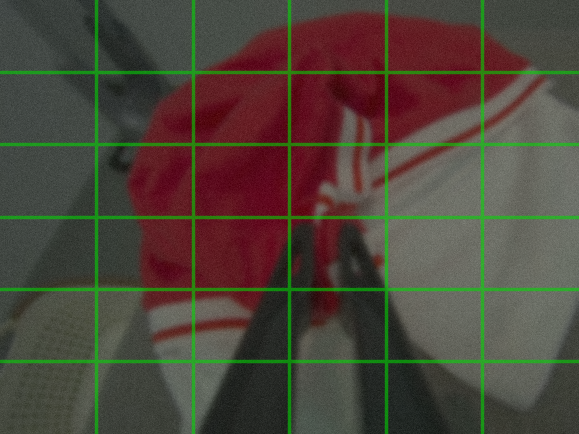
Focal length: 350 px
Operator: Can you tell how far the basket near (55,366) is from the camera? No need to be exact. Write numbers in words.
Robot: Five hundred twenty-five millimetres.
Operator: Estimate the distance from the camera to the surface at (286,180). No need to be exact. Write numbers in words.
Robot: One hundred forty-two millimetres.
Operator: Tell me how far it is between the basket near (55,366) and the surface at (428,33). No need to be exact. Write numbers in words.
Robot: Six hundred thirty-seven millimetres.
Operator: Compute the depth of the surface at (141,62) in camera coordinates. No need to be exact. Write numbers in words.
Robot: Six hundred seventy-eight millimetres.
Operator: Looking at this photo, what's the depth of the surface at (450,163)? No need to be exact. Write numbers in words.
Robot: One hundred forty-five millimetres.
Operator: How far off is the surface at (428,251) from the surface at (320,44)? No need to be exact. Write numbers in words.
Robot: One hundred eight millimetres.
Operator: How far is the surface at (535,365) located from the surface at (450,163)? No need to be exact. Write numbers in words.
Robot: Eighty-four millimetres.
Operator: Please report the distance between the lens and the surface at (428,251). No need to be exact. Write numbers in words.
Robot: One hundred thirty-seven millimetres.
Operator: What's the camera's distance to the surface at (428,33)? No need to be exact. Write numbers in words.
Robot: One hundred eighty-four millimetres.
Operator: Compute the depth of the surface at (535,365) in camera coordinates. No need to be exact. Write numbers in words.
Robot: One hundred eight millimetres.
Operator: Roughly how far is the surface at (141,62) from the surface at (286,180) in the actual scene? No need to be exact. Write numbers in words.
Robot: Six hundred seventy-two millimetres.
